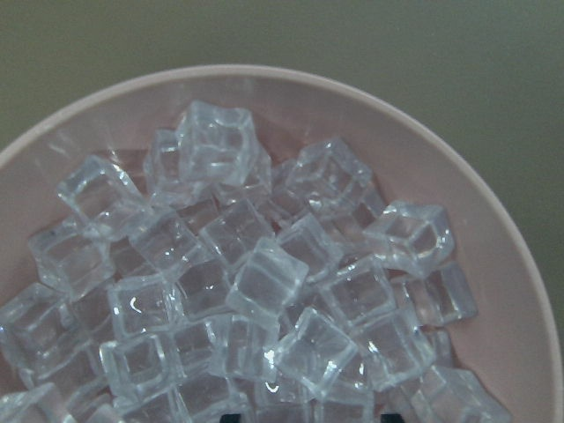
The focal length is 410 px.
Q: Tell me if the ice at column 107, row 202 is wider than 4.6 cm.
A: No
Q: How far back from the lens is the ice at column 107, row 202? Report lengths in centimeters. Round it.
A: 16 cm
